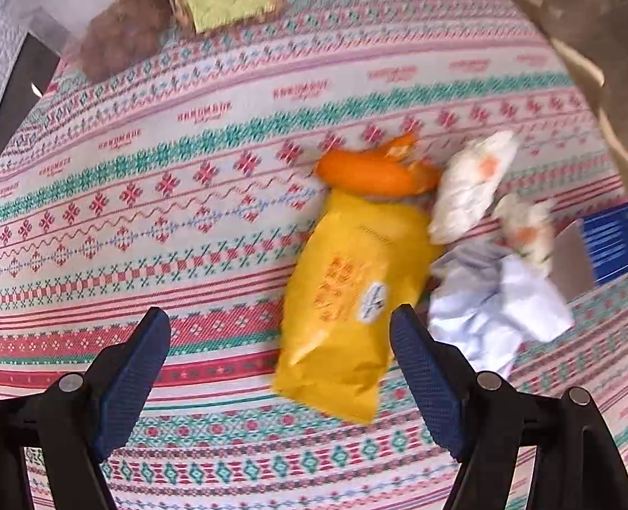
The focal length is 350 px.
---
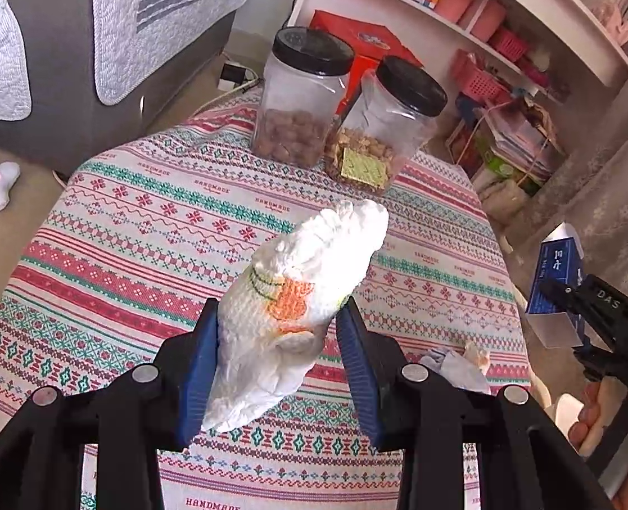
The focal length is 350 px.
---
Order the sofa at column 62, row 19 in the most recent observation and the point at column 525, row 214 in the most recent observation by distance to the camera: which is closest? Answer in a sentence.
In the depth comparison of the sofa at column 62, row 19 in the most recent observation and the point at column 525, row 214 in the most recent observation, the closer one is the sofa at column 62, row 19 in the most recent observation.
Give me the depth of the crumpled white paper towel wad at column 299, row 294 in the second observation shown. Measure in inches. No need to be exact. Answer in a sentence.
From the look of it, the crumpled white paper towel wad at column 299, row 294 in the second observation shown is 4 inches from the camera.
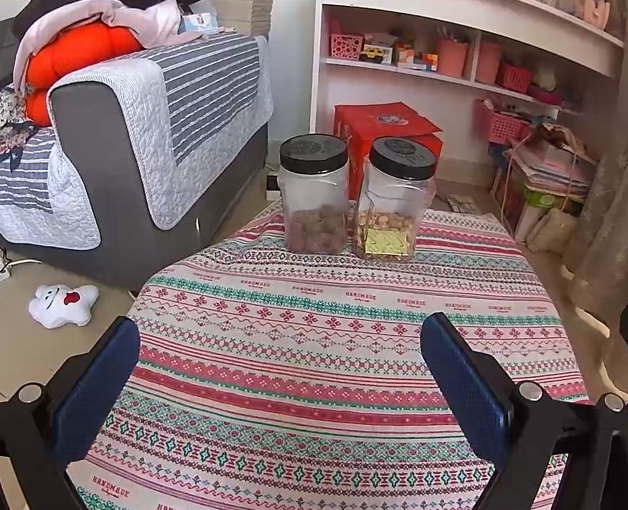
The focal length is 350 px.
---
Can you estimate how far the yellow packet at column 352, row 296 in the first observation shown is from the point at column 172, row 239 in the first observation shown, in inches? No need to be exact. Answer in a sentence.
The direct distance between the point at column 172, row 239 in the first observation shown and the yellow packet at column 352, row 296 in the first observation shown works out to 4 inches.
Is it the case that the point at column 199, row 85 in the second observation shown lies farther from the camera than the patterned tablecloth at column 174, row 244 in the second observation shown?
Yes.
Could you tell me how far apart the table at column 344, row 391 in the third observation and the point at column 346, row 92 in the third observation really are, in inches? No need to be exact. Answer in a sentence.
A string stretched from the table at column 344, row 391 in the third observation to the point at column 346, row 92 in the third observation would measure 44 inches.
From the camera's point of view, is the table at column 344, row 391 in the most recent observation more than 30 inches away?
No.
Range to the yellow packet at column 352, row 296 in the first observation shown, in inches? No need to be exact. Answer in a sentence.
Measured from the camera, the yellow packet at column 352, row 296 in the first observation shown is 7 inches away.
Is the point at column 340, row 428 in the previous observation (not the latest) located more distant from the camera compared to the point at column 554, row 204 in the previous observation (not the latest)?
No.
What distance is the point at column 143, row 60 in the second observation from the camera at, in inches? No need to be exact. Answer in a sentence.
The point at column 143, row 60 in the second observation has a depth from the camera of 18 inches.
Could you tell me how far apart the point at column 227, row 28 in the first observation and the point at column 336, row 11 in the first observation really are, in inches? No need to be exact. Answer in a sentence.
The distance separating the point at column 227, row 28 in the first observation and the point at column 336, row 11 in the first observation is roughly 4 inches.
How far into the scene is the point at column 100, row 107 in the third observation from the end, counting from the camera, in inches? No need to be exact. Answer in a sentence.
The range from the camera to the point at column 100, row 107 in the third observation from the end is 9 inches.
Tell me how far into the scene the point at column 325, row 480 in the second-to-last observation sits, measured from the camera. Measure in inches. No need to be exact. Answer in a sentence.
Looking through the camera, the point at column 325, row 480 in the second-to-last observation is about 10 inches away.
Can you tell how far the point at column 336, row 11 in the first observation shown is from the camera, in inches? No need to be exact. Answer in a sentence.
From the lens, the point at column 336, row 11 in the first observation shown is about 9 inches away.
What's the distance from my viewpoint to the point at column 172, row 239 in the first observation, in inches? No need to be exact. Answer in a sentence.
Measured from the camera, the point at column 172, row 239 in the first observation is 8 inches away.
